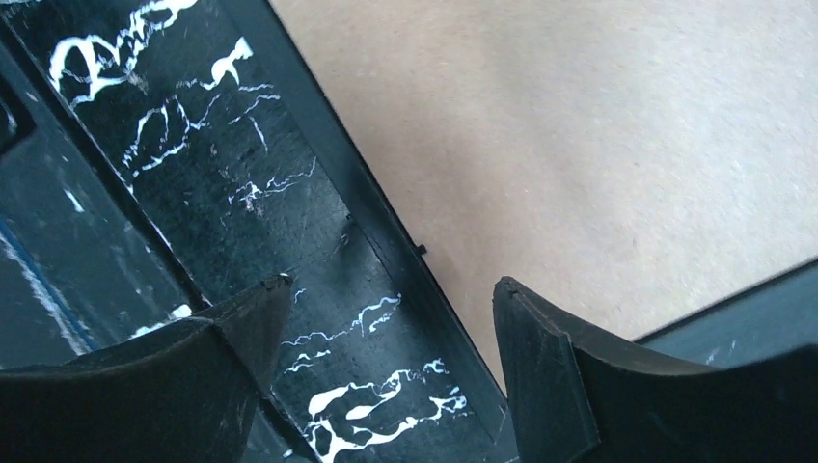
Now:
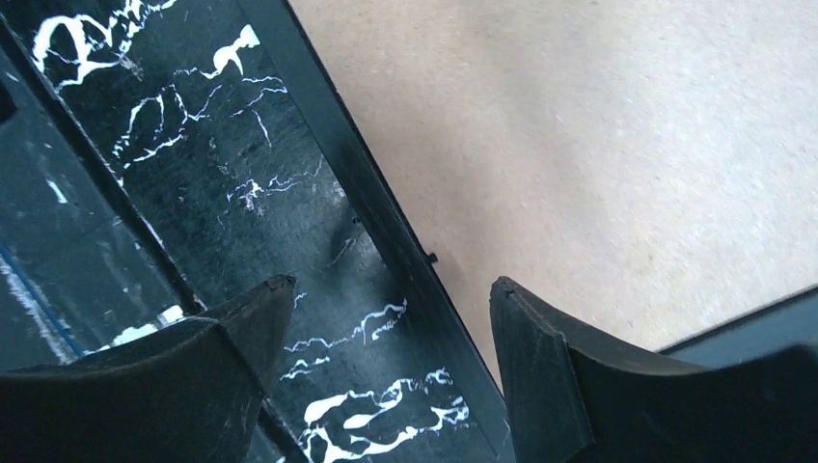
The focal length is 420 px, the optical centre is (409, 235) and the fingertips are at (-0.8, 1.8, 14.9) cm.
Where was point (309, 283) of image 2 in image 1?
[307, 279]
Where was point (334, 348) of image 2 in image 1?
[334, 341]
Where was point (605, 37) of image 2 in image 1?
[576, 30]
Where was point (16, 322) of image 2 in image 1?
[40, 324]
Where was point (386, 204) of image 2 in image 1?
[375, 199]
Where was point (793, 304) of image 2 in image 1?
[778, 283]
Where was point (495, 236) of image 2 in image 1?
[482, 226]
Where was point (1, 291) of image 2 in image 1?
[26, 296]
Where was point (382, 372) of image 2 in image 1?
[381, 364]
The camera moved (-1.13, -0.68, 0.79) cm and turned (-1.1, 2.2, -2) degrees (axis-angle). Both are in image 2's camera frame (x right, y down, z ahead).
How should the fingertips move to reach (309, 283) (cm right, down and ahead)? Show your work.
Match in image 1: (307, 279)
Lens distortion: small
Corrected for the turn = (307, 279) rotated by (1.1, -2.2, 2) degrees = (289, 267)
Parallax in x = 289 - 309 = -20 px
Pixels from centre = 289 - 409 = -120 px
Depth = (focal length * move right - pixels from centre * move ahead) / parallax = (420 * (-1.13) - (-120) * 0.79) / (-20) = (-474.6 - (-94.8)) / (-20) = -379.8 / (-20) = 19.0 cm
Right of the camera = (x - centre x) * depth / focal length = (309 - 409) * 19.0 / 420 = -4.5 cm
Down from the camera = (y - centre y) * depth / focal length = (283 - 235) * 19.0 / 420 = 2.2 cm
Offset = (right, down, depth) - fingertips = (-4.5, 2.2, 19.0) - (-0.8, 1.8, 14.9) = (-3.7, 0.4, 4.1) cm
If I closed now, would that point be between the fingertips? no
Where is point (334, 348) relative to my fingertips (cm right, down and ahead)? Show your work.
Match in image 1: (334, 341)
Lens distortion: small
Corrected for the turn = (334, 341) rotated by (1.1, -2.2, 2) degrees = (314, 330)
Parallax in x = 314 - 334 = -20 px
Pixels from centre = 314 - 409 = -95 px
Depth = (focal length * move right - pixels from centre * move ahead) / parallax = (420 * (-1.13) - (-95) * 0.79) / (-20) = (-474.6 - (-75.05)) / (-20) = -399.55 / (-20) = 20.0 cm
Right of the camera = (x - centre x) * depth / focal length = (334 - 409) * 20.0 / 420 = -3.6 cm
Down from the camera = (y - centre y) * depth / focal length = (348 - 235) * 20.0 / 420 = 5.4 cm
Offset = (right, down, depth) - fingertips = (-3.6, 5.4, 20.0) - (-0.8, 1.8, 14.9) = (-2.8, 3.6, 5.1) cm
If I closed now, would that point be between the fingertips? no
